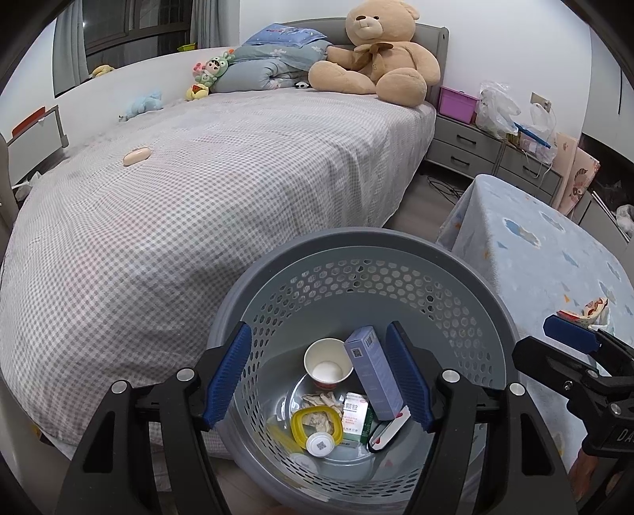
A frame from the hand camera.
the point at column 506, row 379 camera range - 0.148m
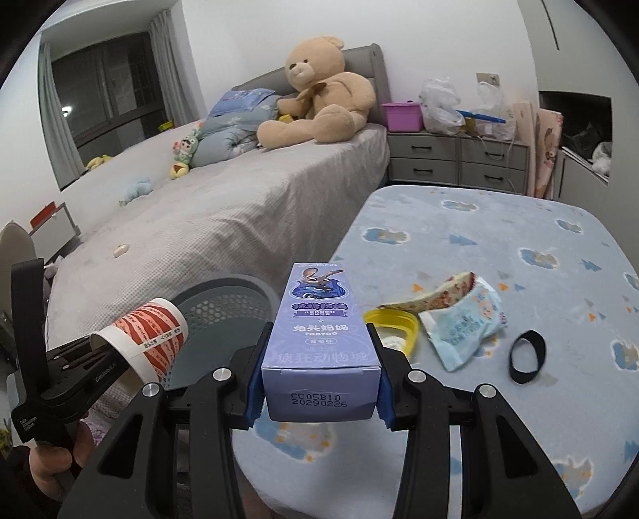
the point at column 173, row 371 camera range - 0.356m
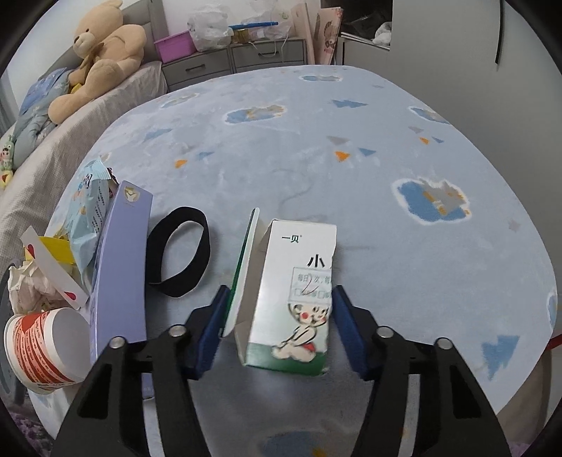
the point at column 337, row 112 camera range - 0.249m
